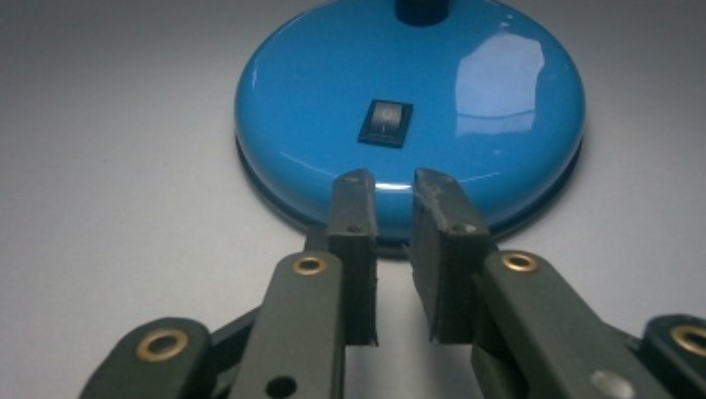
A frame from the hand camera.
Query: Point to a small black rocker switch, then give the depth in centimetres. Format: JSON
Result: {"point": [385, 123], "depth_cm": 13.8}
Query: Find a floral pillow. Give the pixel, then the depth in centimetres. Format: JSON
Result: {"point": null, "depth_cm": null}
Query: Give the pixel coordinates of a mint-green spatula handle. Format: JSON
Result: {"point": null}
